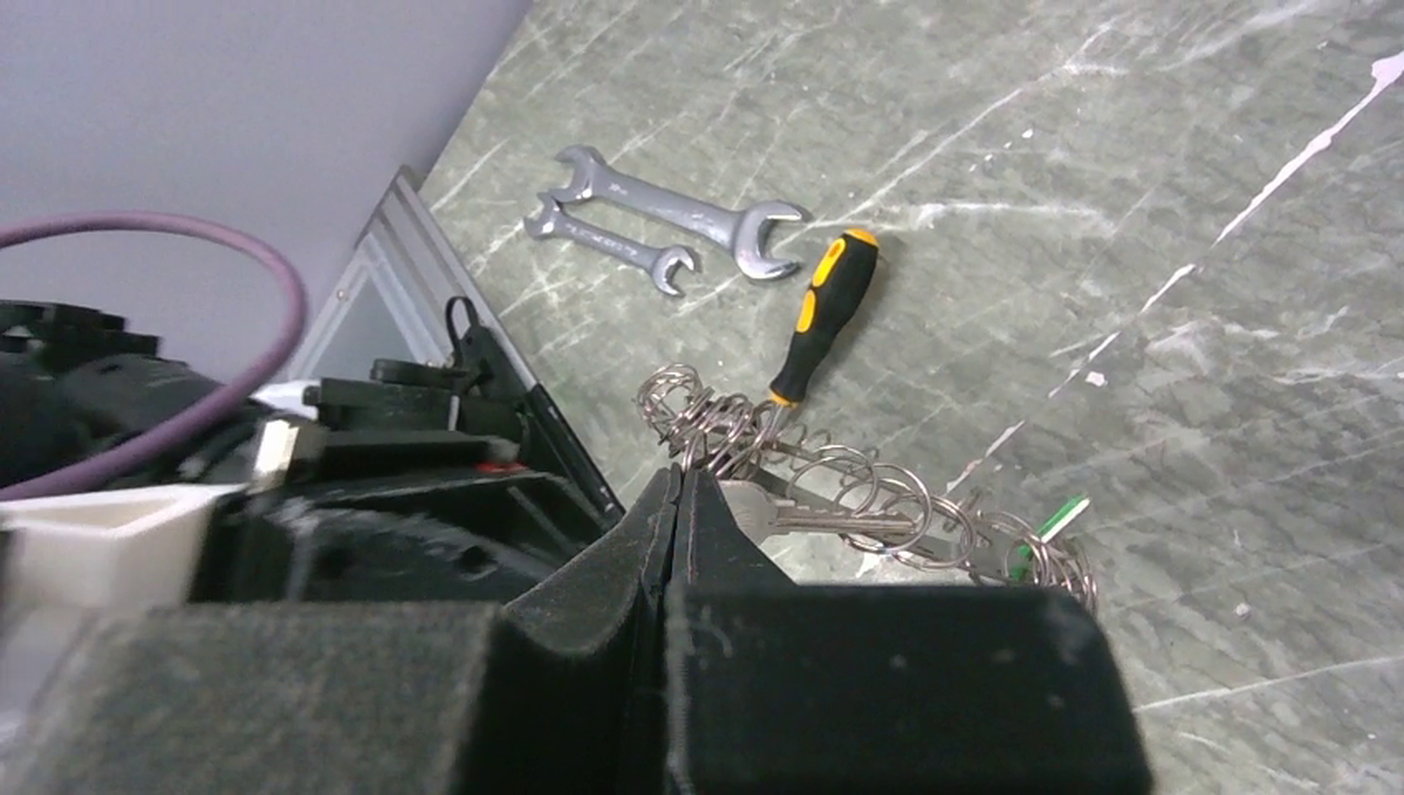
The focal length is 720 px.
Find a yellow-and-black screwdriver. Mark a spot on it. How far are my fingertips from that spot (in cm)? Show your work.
Where the fingertips would meet: pixel (687, 484), depth: about 14.9 cm
Yellow-and-black screwdriver: pixel (820, 307), depth: about 38.3 cm
Forward = object depth - fingertip depth = 38.3 - 14.9 = 23.4 cm
Right of the fingertips: about 6.2 cm
Down from the fingertips: about -6.5 cm
Distance = sqrt(forward^2 + right^2 + down^2) = sqrt(23.4^2 + 6.2^2 + (-6.5)^2) = 25.1 cm
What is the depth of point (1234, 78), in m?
0.313
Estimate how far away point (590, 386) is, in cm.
50.5
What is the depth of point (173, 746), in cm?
3.0
